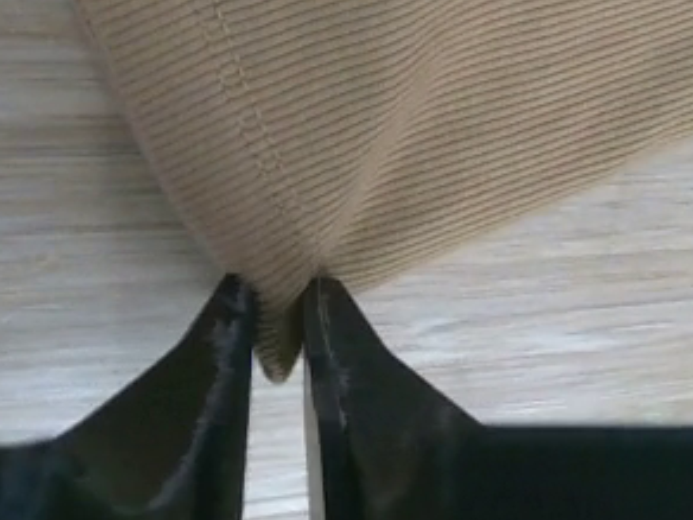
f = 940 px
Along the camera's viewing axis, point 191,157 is 13 centimeters out.
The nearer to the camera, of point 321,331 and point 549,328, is point 321,331.
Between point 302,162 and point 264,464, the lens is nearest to point 302,162.
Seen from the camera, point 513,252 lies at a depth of 17 centimeters.
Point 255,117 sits 13 centimeters from the camera.
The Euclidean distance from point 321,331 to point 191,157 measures 3 centimeters.
